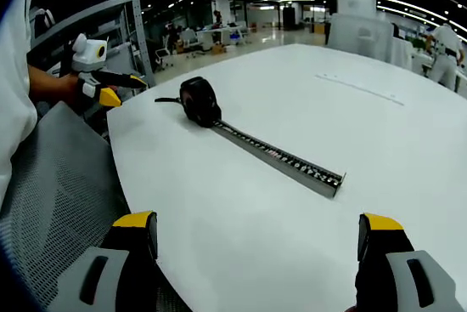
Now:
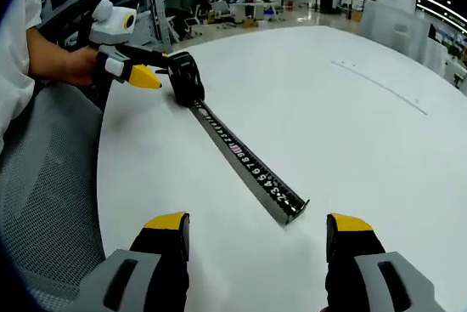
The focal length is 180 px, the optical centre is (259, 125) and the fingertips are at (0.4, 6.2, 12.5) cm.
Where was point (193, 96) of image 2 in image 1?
[211, 117]
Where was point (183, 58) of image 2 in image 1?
[199, 82]
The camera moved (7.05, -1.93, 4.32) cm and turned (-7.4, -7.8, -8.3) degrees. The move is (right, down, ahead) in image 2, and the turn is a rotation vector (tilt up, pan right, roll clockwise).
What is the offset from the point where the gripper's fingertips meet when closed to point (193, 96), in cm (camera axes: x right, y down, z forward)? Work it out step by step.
In image 1: (211, 117)
Lens distortion: small
Corrected for the turn = (211, 117) rotated by (7.4, 7.8, 8.3) degrees = (239, 89)
Shift in x = 239 - 193 = 46 px
Pixels from centre = 239 - 259 = -20 px
Depth = (focal length * move right - pixels from centre * move ahead) / shift = (180 * 7.05 - (-20) * 4.32) / 46 = (1269 - (-86.4)) / 46 = 1355.4 / 46 = 29.5 cm
Right of the camera: about -11.5 cm
Down from the camera: about -5.1 cm
Offset = (right, down, depth) - fingertips = (-11.5, -5.1, 29.5) - (0.4, 6.2, 12.5) = (-11.9, -11.3, 17.0) cm
Between the fingers? no
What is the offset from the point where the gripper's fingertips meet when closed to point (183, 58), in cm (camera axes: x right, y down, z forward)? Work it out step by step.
In image 1: (199, 82)
Lens distortion: too large to triangulate
Depth: about 27.4 cm
Right of the camera: about -12.9 cm
Down from the camera: about -11.6 cm
Offset = (right, down, depth) - fingertips = (-12.9, -11.6, 27.4) - (0.4, 6.2, 12.5) = (-13.3, -17.8, 14.9) cm
Between the fingers? no
